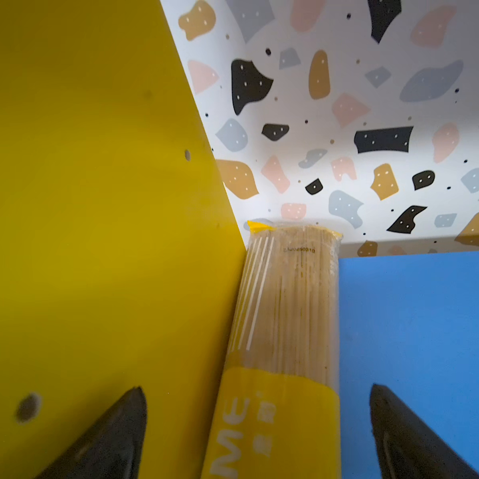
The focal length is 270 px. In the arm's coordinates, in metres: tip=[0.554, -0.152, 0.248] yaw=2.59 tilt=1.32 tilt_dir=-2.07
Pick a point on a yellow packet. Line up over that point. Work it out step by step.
Yellow packet: pixel (289, 310)
Spot straight below the gripper: (280, 456)
Offset right in the picture ≈ 0.011 m
Offset up in the picture ≈ 0.079 m
Picture right, in the arm's axes = (cos(yaw), sin(yaw)) = (cos(2.59), sin(2.59)) = (-0.852, 0.524)
Picture up, in the arm's axes = (-sin(yaw), cos(yaw)) = (-0.524, -0.852)
Move = offset right × picture right + offset up × picture up = 0.011 × (-0.852, 0.524) + 0.079 × (-0.524, -0.852) = (-0.051, -0.062) m
New position = tip + move = (0.554, -0.152) + (-0.051, -0.062) = (0.503, -0.214) m
Distance to move = √((-0.051)² + (-0.062)²) = 0.080 m
Already lined up (within 0.02 m)? 0.080 ≥ 0.02, so no
